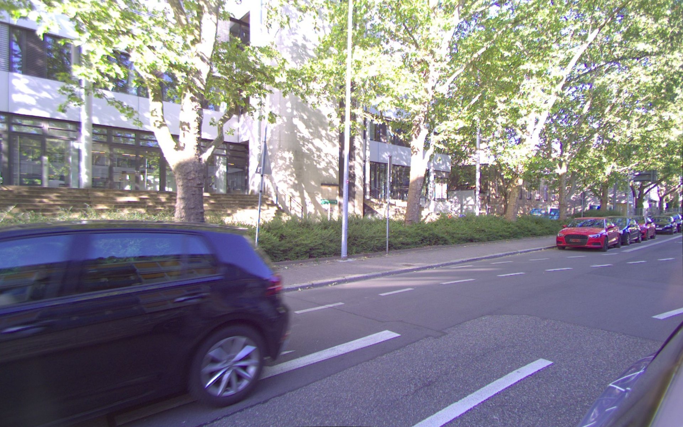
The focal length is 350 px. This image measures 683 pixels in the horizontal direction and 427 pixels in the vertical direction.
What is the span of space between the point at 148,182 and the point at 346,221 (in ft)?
55.4

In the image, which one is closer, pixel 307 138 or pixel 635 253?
pixel 635 253

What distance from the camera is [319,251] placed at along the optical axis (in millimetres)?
10240

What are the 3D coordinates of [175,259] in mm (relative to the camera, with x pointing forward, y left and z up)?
(3847, 1760, -531)

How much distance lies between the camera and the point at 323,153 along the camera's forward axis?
2037 cm

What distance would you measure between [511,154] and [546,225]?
562 centimetres

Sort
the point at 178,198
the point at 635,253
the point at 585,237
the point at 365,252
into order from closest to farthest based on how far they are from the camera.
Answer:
the point at 178,198
the point at 365,252
the point at 635,253
the point at 585,237

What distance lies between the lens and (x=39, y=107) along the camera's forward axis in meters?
16.1

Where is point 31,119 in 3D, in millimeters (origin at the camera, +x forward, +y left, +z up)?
(19508, 16898, 4784)

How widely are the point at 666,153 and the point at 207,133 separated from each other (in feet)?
138

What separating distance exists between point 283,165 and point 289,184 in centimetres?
105

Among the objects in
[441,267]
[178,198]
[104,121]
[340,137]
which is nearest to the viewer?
[178,198]

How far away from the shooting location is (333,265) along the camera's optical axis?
9.54 metres

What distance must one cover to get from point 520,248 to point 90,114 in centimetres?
1802

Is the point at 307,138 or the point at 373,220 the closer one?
the point at 373,220

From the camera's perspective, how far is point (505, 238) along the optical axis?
17.6 m

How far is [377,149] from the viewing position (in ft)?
98.8

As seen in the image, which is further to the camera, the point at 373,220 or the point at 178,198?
the point at 373,220

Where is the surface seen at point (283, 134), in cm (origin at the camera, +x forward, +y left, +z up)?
(1906, 287, 390)

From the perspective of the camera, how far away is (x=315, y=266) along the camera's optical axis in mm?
9294

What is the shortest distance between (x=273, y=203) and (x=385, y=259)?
8.95 meters

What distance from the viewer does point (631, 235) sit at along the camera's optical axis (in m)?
17.9

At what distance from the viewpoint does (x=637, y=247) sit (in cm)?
1534
